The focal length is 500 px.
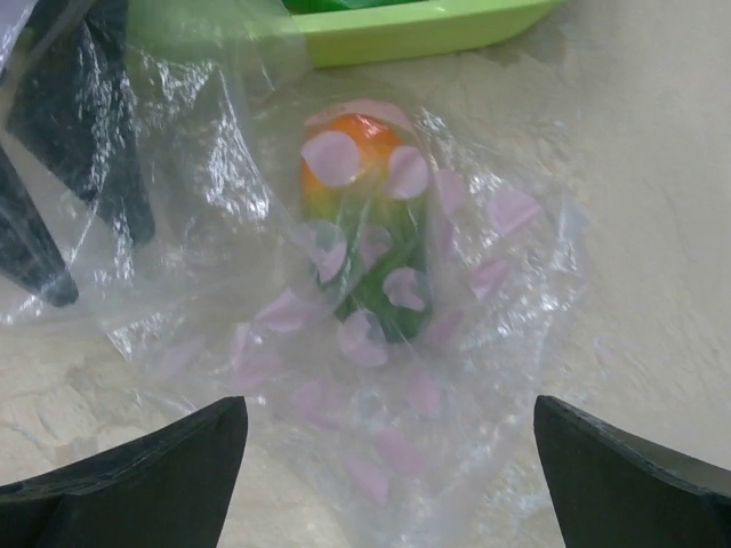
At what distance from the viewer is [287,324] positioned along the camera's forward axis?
0.936ft

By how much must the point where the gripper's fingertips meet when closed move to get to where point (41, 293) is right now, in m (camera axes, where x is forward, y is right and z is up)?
(0.048, -0.129, 0.030)

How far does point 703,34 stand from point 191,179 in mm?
306

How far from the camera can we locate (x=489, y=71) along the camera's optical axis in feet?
0.939

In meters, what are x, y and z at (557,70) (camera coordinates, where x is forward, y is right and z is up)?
(0.283, 0.113, 0.119)

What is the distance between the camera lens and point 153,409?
11.38 inches

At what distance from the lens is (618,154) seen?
0.277 meters

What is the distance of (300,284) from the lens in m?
0.284

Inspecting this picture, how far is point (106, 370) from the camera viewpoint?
29.3 centimetres

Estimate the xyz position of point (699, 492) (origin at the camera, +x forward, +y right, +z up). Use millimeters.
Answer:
(68, 49, -32)

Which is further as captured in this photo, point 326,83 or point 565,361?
point 326,83

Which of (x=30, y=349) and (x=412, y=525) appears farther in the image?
(x=30, y=349)

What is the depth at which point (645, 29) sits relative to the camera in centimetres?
28.1

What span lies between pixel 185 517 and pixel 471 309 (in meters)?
0.202

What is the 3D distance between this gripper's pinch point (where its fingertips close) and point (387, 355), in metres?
0.133

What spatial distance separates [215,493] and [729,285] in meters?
0.288

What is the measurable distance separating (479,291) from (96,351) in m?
0.223

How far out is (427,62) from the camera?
290 millimetres

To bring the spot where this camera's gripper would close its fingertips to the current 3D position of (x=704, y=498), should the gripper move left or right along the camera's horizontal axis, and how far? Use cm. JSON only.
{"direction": "right", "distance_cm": 4.0}

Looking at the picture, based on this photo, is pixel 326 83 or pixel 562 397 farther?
pixel 326 83

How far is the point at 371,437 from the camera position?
0.278 meters

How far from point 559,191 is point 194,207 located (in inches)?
8.09

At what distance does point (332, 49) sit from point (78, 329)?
0.699 feet

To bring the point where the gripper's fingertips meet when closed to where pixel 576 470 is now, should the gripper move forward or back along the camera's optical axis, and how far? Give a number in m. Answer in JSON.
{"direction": "back", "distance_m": 0.037}

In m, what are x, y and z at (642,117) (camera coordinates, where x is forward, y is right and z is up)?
(0.278, 0.161, 0.091)
